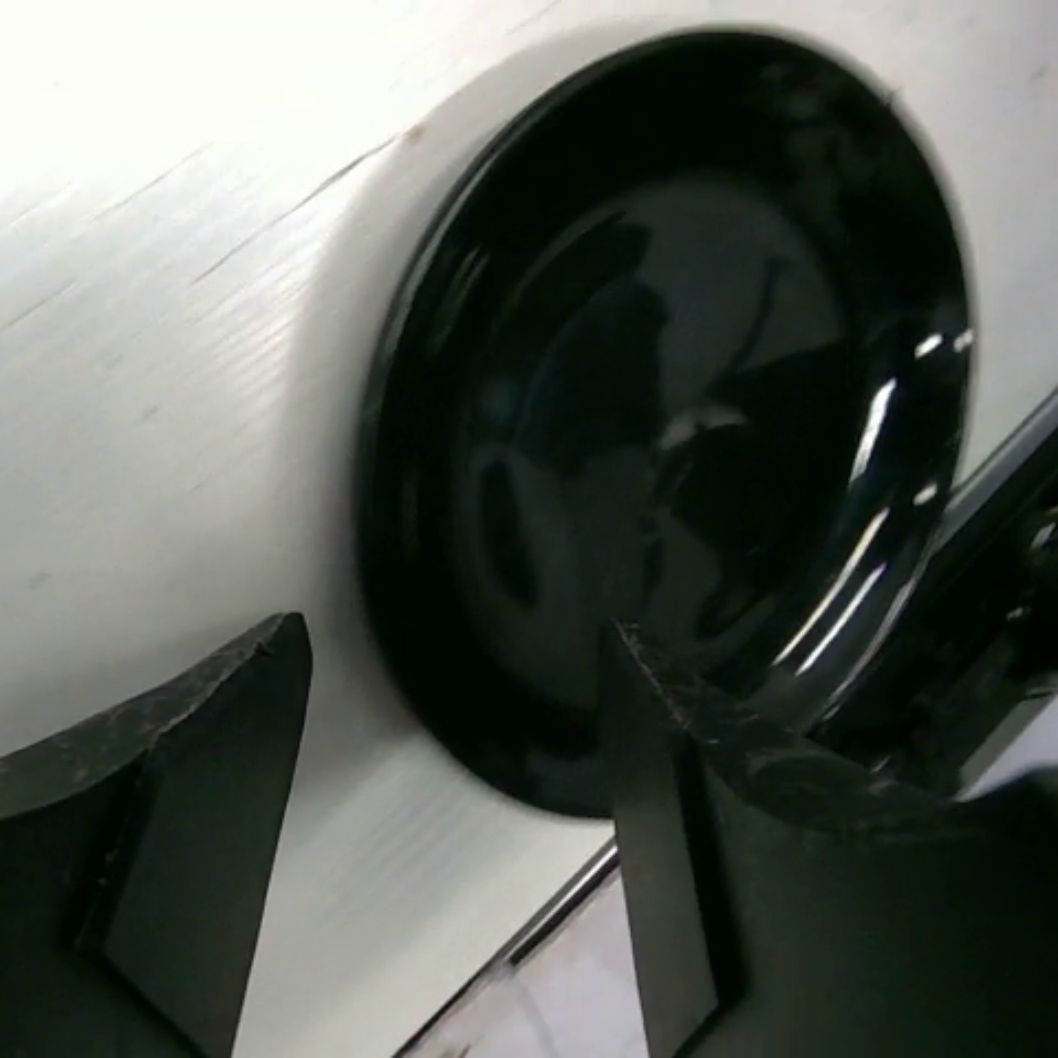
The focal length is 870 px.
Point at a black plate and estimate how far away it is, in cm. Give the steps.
Position in the image: (673, 373)
Edge pixels: (504, 790), (818, 56)
Apparent span = √((818 − 504)² + (790 − 56)²) = 798 px
Real span ≈ 15.3 cm
Distance from the camera = focal length × real span / apparent span = 870 × 15.3 / 798 = 16.7 cm
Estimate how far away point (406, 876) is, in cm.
18.1
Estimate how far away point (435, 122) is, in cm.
14.0
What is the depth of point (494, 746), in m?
0.174
